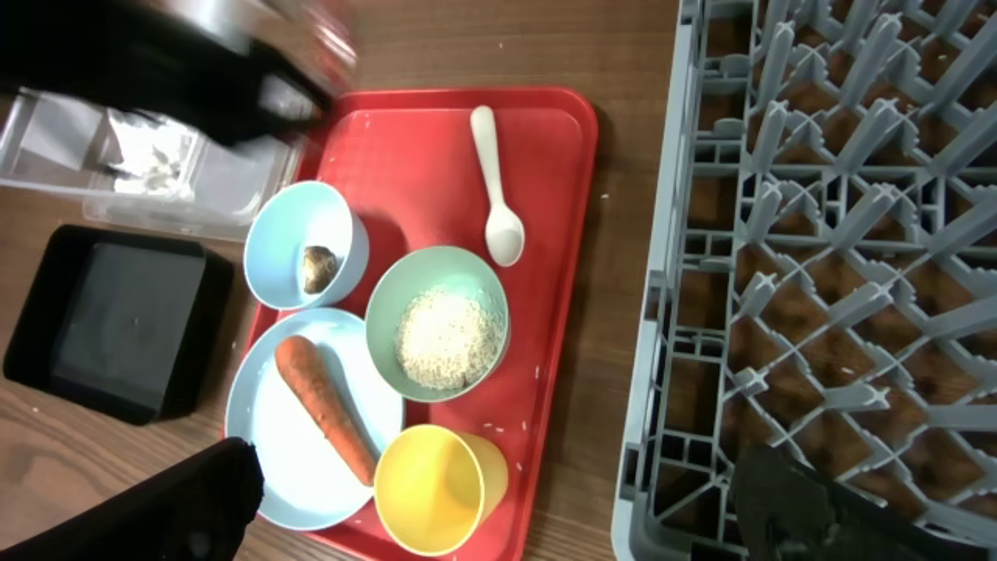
**Question:** What distance along the pointing axis separates the jaws from the carrot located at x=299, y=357 in cm?
**Answer:** Around 28.7 cm

**Question:** How far is the carrot laterally from where the fingertips are in cm?
**Answer:** 16.5 cm to the left

